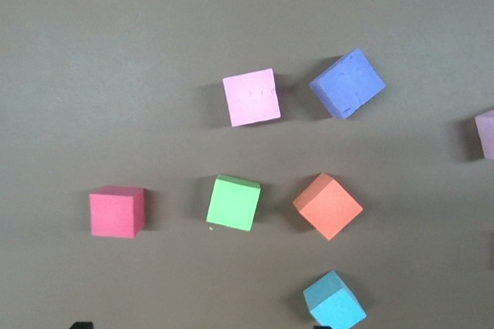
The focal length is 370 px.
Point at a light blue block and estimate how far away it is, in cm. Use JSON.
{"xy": [351, 82], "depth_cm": 45.1}
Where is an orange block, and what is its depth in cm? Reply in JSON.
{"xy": [330, 208], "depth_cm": 48.8}
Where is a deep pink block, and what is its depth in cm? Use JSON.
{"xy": [117, 206], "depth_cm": 49.6}
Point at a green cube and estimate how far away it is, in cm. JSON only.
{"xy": [234, 201], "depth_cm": 48.9}
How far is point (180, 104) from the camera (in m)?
0.520
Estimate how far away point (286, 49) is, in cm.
49.9
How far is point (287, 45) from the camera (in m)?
0.497
